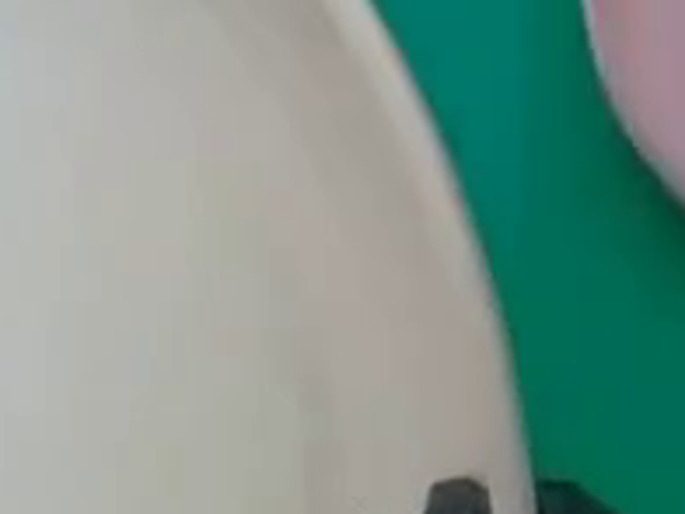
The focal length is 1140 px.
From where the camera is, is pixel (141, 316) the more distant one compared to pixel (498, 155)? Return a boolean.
false
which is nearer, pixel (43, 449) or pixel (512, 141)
pixel (43, 449)
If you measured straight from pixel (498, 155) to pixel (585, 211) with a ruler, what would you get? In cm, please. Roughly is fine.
roughly 3 cm
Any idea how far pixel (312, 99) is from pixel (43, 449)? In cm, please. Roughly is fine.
roughly 7 cm
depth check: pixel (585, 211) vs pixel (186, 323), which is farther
pixel (585, 211)
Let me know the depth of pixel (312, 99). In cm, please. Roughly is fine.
roughly 12 cm
